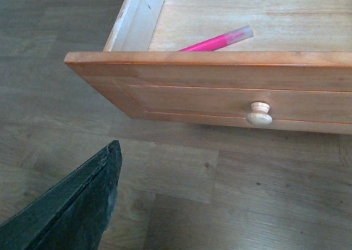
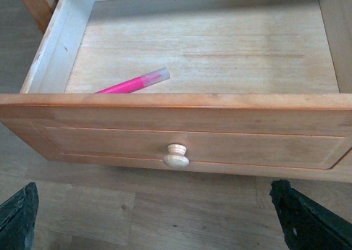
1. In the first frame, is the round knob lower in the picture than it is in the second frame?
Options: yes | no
no
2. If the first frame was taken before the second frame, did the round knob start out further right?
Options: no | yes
yes
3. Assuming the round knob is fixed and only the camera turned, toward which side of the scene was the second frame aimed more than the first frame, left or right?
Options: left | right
right
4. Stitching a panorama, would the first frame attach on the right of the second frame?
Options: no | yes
no
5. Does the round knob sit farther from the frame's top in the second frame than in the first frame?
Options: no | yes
yes
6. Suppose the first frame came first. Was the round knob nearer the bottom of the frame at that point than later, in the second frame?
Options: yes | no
no
